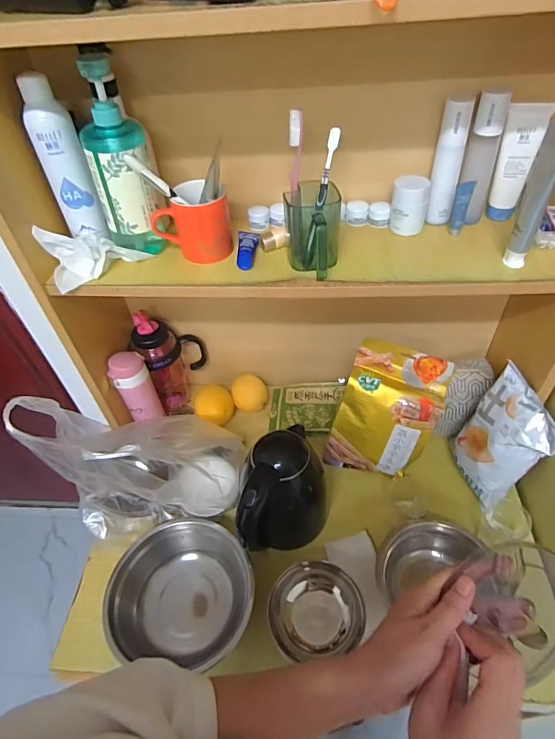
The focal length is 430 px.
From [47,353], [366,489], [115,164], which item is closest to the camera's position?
[115,164]

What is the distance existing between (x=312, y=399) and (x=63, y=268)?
581 mm

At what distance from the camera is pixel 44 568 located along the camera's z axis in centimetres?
165.1

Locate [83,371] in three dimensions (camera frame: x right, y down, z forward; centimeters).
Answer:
(-34.4, 0.3, 76.4)

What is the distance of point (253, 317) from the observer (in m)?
0.95

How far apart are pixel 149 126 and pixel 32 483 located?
171.4 centimetres

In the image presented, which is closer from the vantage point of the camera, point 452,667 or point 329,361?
point 452,667

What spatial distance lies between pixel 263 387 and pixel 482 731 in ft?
2.38

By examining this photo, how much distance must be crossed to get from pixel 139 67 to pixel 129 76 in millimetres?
18

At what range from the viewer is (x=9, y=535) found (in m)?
1.75

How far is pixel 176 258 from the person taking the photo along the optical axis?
0.67 metres

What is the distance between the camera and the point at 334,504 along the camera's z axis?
0.84m

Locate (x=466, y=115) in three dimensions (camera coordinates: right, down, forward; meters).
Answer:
(0.253, -0.341, 0.576)

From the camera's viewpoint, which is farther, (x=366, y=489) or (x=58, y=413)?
(x=366, y=489)

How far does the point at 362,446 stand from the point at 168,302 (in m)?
0.49

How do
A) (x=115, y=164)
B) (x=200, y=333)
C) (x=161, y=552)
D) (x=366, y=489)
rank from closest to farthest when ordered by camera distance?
(x=115, y=164)
(x=161, y=552)
(x=366, y=489)
(x=200, y=333)

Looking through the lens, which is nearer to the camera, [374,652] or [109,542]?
[374,652]

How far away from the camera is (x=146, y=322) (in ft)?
2.80

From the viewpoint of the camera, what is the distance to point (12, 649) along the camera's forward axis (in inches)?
58.84

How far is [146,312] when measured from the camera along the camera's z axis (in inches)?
35.33

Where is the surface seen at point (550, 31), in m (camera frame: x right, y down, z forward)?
(0.349, -0.432, 0.549)

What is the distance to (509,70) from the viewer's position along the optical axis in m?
0.58

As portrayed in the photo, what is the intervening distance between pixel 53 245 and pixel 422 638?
64.6 cm
